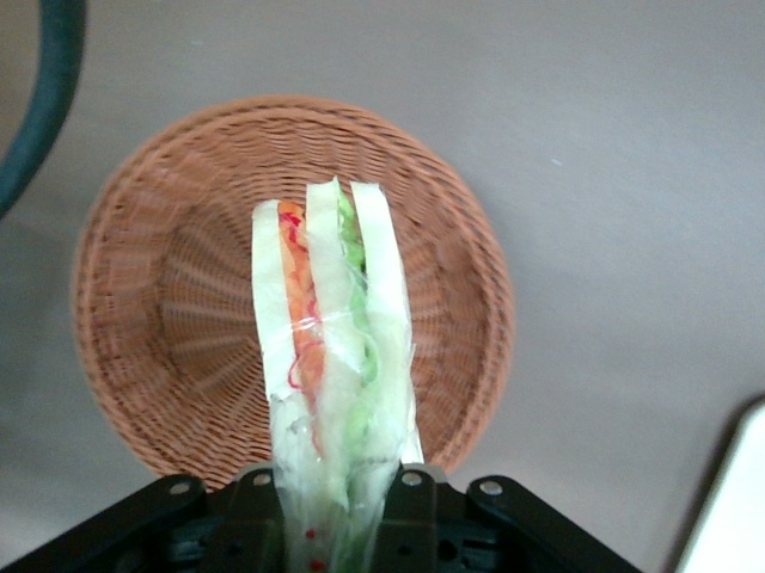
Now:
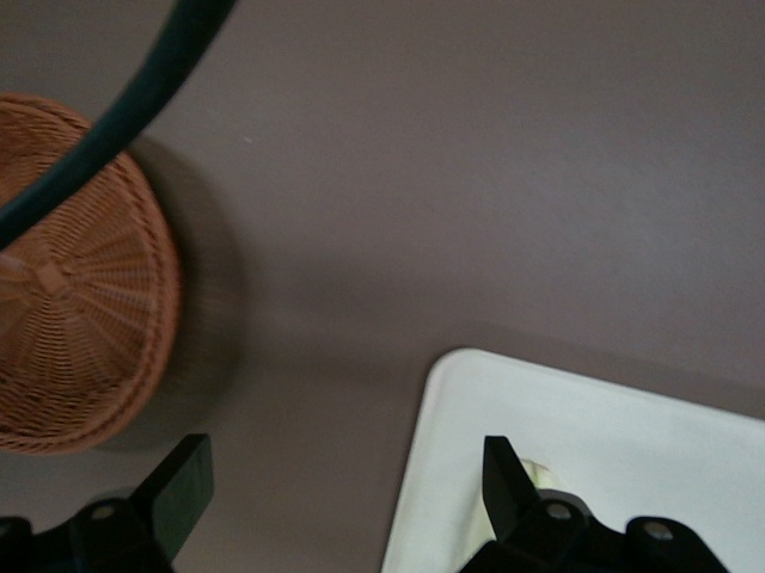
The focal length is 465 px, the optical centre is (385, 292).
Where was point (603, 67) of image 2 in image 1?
out of view
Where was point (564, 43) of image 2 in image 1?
out of view
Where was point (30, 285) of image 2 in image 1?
hidden
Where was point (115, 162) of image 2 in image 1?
[448, 191]
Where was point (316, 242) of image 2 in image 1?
[625, 283]
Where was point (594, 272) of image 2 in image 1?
out of view
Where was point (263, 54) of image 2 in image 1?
[590, 62]
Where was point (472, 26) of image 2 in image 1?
out of view
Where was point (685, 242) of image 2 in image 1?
out of view
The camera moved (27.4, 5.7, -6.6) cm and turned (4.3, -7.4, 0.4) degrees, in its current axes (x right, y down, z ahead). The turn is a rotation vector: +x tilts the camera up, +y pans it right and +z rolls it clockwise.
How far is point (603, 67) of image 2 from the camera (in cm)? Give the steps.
In image 1: out of view, so can't triangulate
Depth ≈ 32.5 cm
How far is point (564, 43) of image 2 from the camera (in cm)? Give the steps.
In image 1: out of view, so can't triangulate
Depth ≈ 32.8 cm
